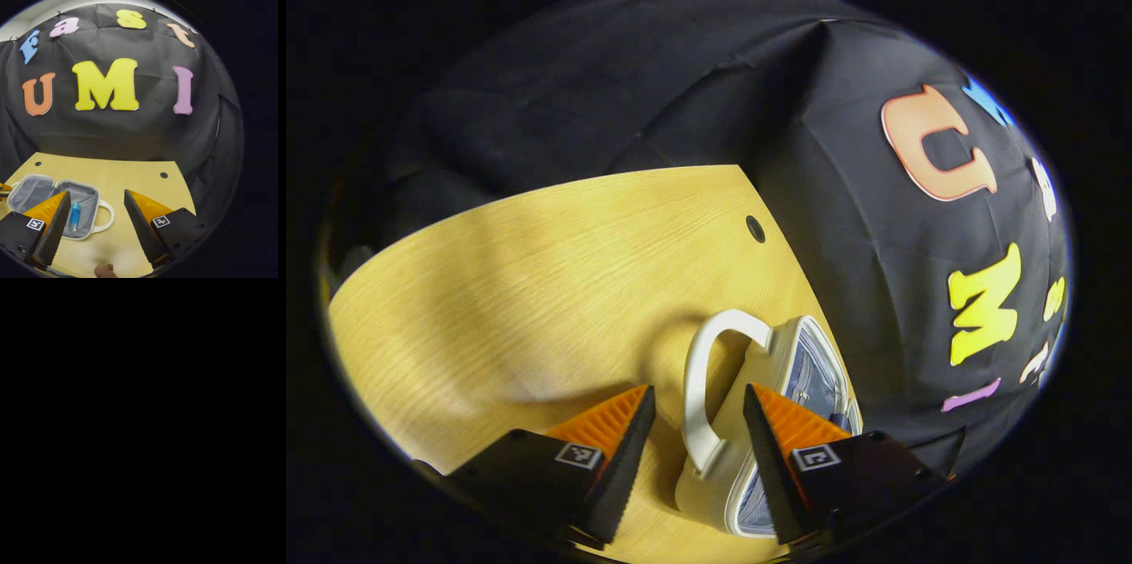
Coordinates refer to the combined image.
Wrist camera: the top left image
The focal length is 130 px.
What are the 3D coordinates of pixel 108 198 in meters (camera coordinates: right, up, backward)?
(-0.125, -0.308, -0.518)

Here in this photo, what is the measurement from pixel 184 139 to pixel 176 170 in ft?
0.759

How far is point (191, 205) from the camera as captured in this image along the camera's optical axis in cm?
53.4

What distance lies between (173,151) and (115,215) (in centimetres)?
57.4

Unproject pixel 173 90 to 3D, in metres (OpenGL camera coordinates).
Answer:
(0.209, 0.295, -0.640)

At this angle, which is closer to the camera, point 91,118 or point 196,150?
point 91,118

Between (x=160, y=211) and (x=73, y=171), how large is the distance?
69.5 centimetres

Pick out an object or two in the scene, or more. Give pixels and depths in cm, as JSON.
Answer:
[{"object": "blue bottle", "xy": [75, 217], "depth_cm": 33.3}]

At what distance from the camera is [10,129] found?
614mm

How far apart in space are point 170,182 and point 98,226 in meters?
0.473

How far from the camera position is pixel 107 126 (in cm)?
69.0

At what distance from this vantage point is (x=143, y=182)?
25.94 inches

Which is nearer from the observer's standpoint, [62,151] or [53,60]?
[53,60]

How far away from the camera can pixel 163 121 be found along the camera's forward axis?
2.358ft

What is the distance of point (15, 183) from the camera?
383mm

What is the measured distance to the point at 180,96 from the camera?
0.661 metres

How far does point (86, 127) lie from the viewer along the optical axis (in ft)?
2.254
